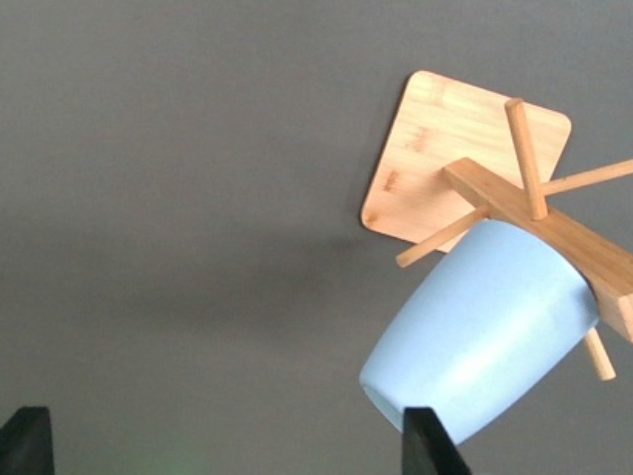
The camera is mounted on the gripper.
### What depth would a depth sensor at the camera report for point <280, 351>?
I'd estimate 647 millimetres.

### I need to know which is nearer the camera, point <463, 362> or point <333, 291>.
Going with point <463, 362>.

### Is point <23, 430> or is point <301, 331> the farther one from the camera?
Point <301, 331>, it's more distant.

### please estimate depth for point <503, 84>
Estimated at 577 millimetres.

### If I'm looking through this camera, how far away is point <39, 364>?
The camera is 642 millimetres from point <39, 364>.

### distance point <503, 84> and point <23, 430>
My estimate is 540 millimetres.

